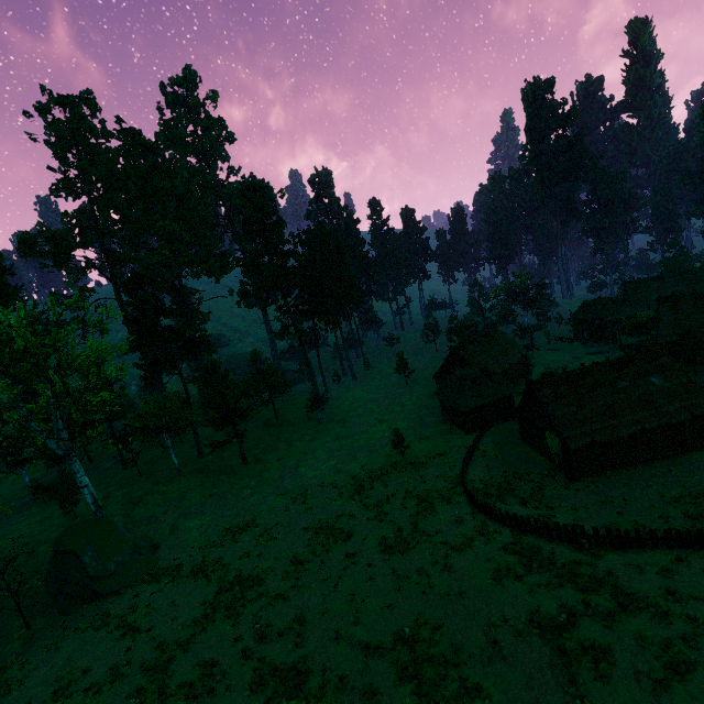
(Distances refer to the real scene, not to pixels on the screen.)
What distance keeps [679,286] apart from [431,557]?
63594 millimetres

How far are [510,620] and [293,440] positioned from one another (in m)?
35.2

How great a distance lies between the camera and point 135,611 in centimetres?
2519

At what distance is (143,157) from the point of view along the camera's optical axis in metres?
54.5

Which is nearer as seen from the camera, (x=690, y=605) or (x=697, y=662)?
(x=697, y=662)

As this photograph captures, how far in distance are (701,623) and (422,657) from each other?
39.1ft

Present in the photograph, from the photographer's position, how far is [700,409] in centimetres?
2836

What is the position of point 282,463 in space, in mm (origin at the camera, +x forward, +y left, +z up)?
(43688, 8669, -13857)

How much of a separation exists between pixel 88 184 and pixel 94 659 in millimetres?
57013

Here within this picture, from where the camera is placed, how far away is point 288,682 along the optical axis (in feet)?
58.5

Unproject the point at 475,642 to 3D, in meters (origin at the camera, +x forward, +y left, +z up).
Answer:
(17.23, -6.06, -14.25)

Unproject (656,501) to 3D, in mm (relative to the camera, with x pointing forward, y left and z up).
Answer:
(25078, -21669, -10619)

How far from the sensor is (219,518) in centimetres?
3525

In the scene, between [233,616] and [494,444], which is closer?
[233,616]

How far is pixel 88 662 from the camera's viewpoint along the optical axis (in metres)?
21.8

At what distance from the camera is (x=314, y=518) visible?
104 feet

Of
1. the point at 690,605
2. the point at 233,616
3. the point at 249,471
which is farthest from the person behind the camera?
the point at 249,471

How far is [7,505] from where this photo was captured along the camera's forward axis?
47.1 metres

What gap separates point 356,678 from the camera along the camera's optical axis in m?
17.3

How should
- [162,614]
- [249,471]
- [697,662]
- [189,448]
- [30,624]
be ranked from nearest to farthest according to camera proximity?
[697,662], [162,614], [30,624], [249,471], [189,448]

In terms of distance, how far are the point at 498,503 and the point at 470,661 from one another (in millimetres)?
12935

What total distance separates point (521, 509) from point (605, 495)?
6.60 metres

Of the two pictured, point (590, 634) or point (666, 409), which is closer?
point (590, 634)
